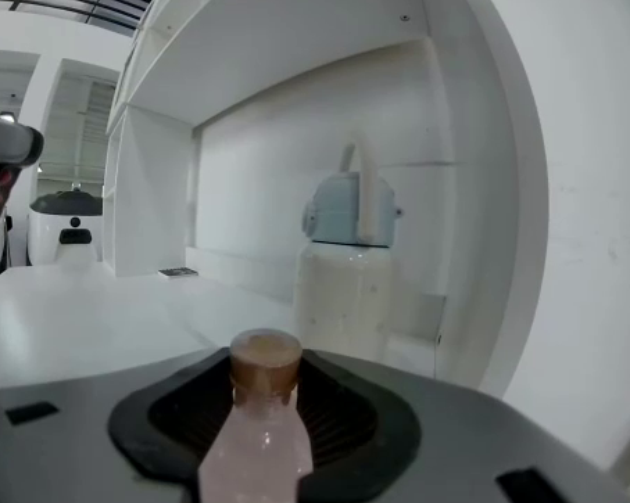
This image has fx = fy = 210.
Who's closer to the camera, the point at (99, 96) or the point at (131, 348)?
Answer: point at (131, 348)
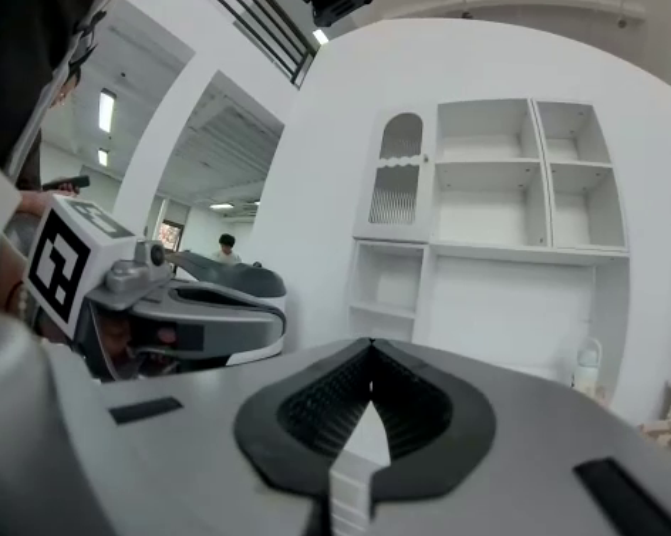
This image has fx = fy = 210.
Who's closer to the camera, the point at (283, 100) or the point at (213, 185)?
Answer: point at (283, 100)
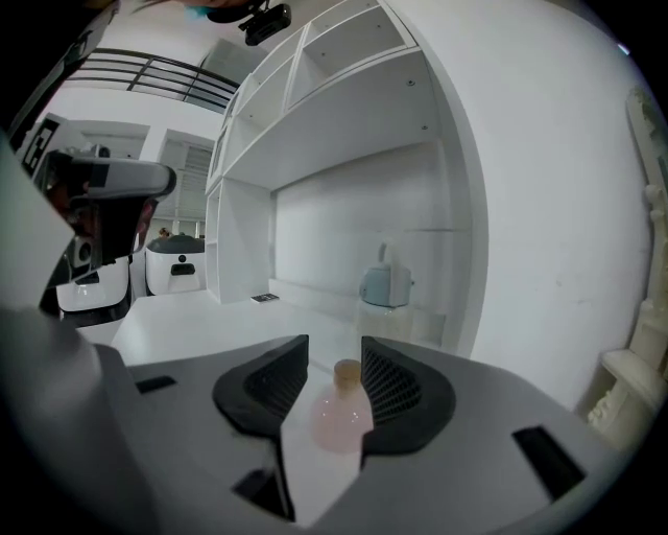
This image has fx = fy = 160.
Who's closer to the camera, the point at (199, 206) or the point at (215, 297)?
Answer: point at (215, 297)
